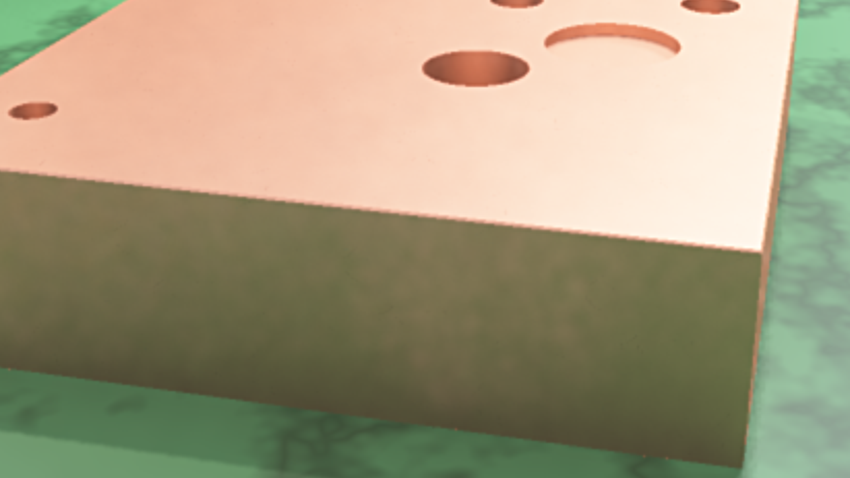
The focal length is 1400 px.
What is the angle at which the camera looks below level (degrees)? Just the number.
27
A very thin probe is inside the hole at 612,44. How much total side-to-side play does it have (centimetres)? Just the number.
3.8
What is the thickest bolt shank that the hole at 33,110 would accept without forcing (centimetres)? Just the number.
1.1
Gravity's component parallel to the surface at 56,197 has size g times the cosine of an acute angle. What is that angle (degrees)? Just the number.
0
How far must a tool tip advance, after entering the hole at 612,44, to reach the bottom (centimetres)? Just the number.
0.3
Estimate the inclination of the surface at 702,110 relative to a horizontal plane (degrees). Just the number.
0
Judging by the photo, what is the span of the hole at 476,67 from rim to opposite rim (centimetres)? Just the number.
2.8
